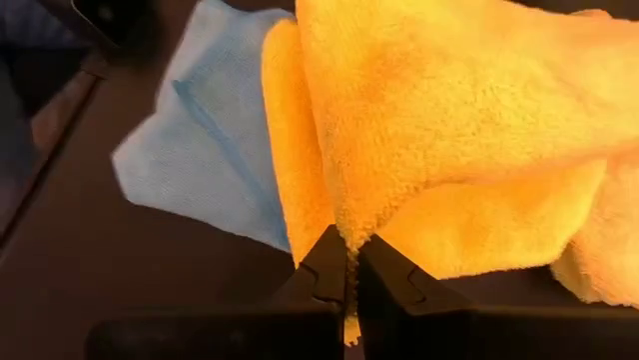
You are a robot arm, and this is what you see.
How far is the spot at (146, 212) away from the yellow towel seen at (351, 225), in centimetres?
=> 15.5 cm
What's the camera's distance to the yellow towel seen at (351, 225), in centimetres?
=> Close to 9.4 cm.
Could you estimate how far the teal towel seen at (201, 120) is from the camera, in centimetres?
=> 17.6 cm.
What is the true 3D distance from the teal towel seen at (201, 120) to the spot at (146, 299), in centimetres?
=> roughly 10.9 cm
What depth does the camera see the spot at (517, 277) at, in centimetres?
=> 18.9 cm or so.
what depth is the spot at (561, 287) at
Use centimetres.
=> 18.8 cm, roughly.
